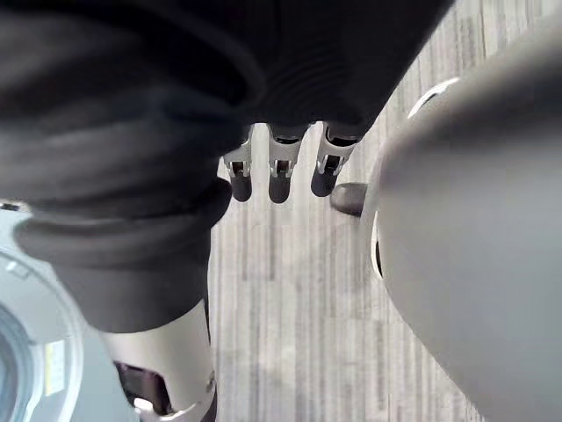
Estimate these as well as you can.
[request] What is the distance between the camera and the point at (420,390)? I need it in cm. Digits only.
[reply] 51
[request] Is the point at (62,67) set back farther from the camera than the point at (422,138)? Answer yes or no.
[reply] No
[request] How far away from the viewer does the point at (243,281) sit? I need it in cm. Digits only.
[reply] 64
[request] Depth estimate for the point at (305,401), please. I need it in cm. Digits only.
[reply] 58
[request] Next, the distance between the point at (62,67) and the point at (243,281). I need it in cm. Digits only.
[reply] 63
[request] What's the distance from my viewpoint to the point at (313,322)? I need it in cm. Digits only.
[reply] 59
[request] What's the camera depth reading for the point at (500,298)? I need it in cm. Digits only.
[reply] 8
